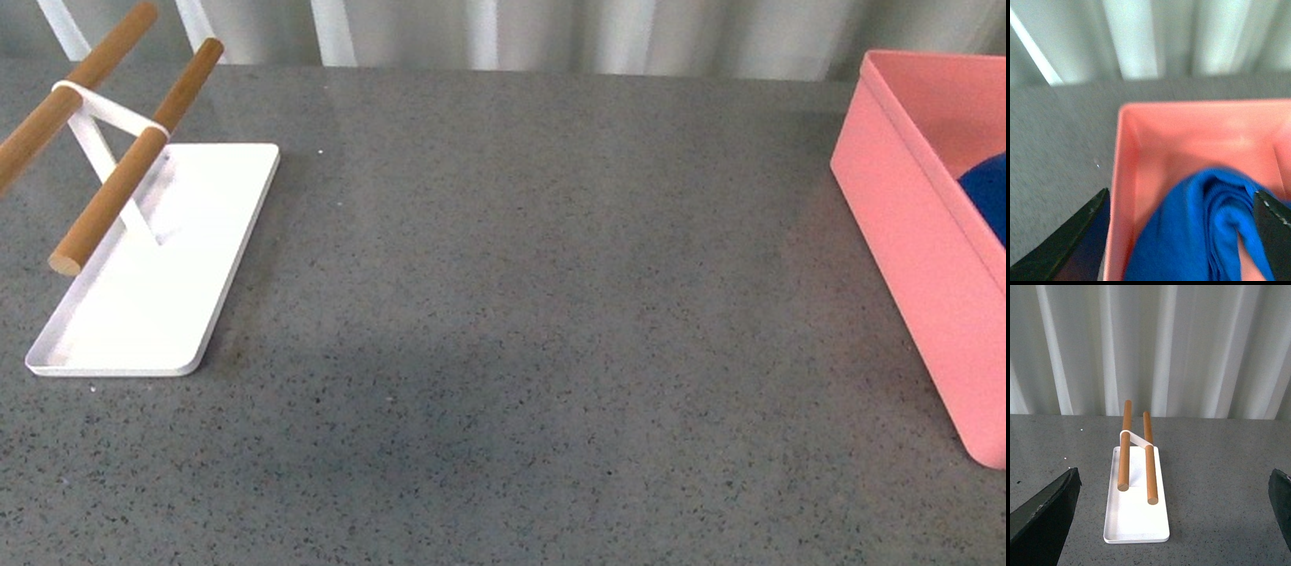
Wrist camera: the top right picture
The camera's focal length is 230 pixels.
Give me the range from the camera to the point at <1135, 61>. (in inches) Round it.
About 18 in
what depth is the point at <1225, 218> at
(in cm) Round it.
About 26 cm
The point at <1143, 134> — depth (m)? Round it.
About 0.37 m
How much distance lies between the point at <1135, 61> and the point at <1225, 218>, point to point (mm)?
About 323 mm
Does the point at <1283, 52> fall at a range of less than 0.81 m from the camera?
Yes
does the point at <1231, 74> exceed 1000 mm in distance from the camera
No
